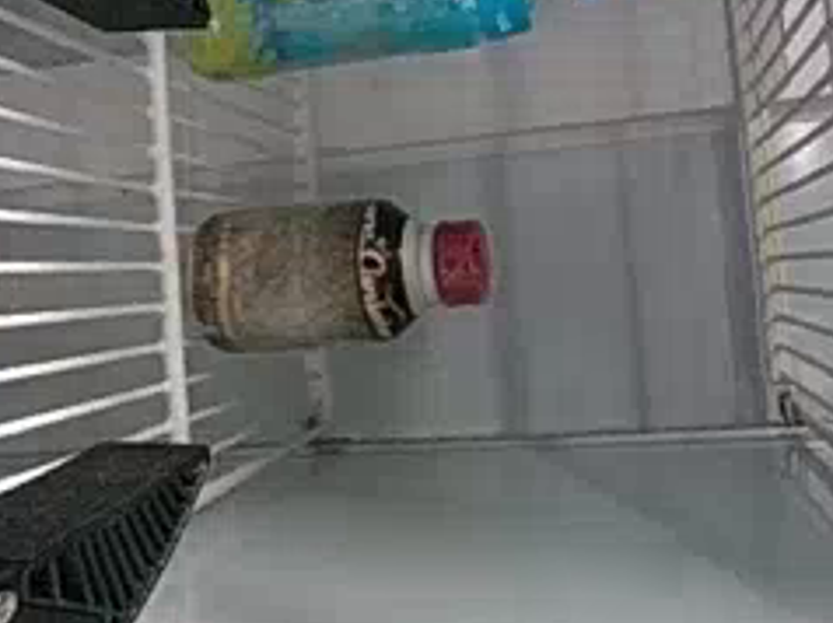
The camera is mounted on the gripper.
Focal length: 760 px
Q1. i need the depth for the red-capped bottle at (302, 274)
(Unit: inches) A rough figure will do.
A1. 13in

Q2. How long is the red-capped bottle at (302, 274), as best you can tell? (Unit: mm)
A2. 132mm

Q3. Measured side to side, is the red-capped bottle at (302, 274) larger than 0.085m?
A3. nope

